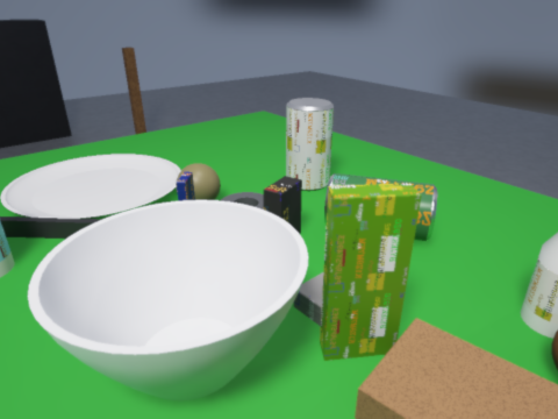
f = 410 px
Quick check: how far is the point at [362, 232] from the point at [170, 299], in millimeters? 178
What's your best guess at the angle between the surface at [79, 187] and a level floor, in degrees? 0
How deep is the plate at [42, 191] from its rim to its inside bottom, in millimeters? 13
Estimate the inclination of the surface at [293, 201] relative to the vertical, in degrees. 0
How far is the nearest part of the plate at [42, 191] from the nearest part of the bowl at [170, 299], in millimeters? 176
